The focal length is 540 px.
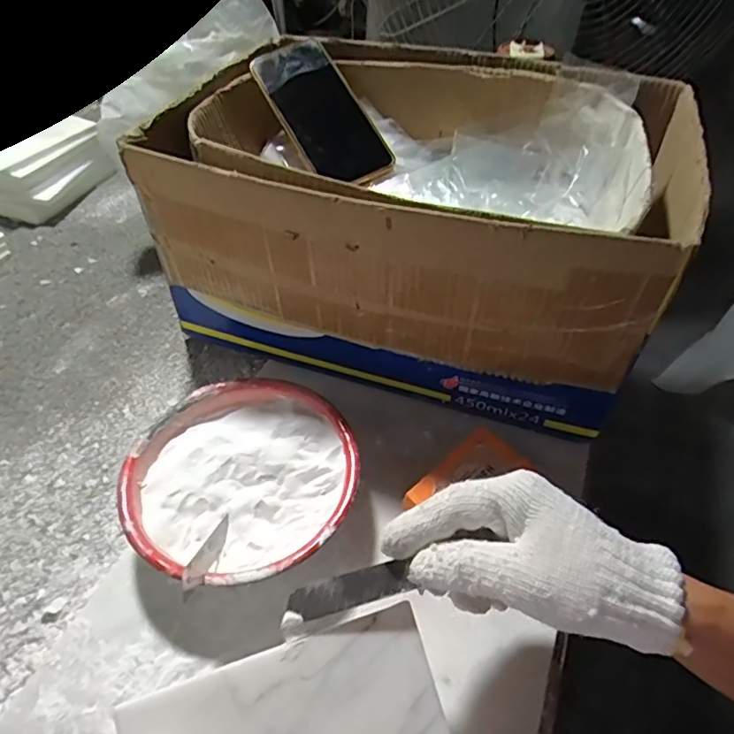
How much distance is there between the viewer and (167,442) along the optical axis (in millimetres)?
430

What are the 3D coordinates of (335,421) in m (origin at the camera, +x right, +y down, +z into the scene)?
(-0.025, 0.043, 0.430)

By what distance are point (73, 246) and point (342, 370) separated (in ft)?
1.364

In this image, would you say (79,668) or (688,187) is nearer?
(79,668)

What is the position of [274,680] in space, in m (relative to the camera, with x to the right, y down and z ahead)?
(-0.047, 0.158, 0.274)

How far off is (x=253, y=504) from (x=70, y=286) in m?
0.397

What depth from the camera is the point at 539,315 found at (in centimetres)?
37.7

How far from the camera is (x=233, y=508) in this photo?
1.310 ft

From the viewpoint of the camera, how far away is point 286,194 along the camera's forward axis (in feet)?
1.212

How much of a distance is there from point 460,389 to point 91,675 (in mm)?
335

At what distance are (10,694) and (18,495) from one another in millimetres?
156

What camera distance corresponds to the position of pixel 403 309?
1.345 ft

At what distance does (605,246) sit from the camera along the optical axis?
32.9cm

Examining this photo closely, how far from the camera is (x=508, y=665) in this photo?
1.161 feet

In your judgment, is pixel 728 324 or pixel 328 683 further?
pixel 728 324

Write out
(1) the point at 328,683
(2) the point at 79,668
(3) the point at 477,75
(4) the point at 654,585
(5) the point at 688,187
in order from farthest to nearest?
(3) the point at 477,75 > (5) the point at 688,187 > (2) the point at 79,668 > (1) the point at 328,683 > (4) the point at 654,585

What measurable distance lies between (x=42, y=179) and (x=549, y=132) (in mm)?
612

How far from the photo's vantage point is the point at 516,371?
16.72 inches

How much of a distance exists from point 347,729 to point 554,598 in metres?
0.123

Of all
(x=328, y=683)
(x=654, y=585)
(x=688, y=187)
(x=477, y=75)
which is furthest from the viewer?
(x=477, y=75)

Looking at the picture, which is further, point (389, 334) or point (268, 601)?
point (389, 334)

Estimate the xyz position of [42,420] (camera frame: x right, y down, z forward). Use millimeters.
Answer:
(-299, 49, 500)

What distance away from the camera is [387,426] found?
0.477 meters
